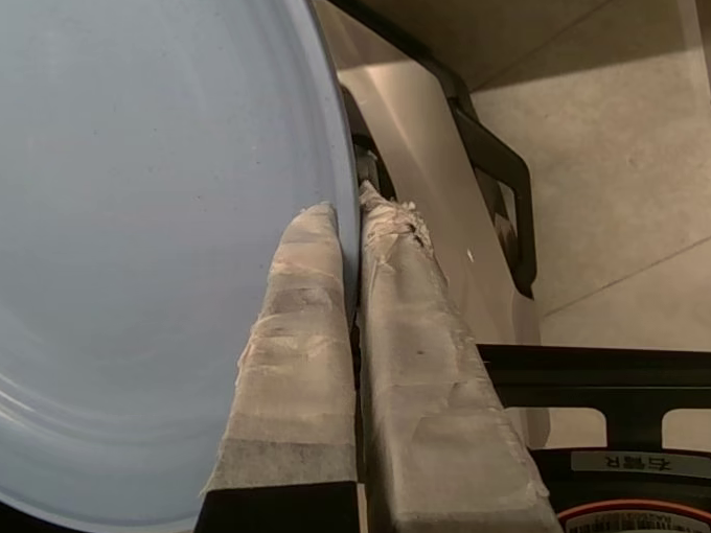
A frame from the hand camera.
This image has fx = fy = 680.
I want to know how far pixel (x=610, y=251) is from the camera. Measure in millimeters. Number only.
972
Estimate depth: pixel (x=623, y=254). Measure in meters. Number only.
0.97
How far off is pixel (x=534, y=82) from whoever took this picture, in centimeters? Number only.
90
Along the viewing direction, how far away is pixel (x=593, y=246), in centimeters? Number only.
97
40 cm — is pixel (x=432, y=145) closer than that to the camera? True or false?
false
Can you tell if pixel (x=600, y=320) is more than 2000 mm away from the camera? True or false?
false
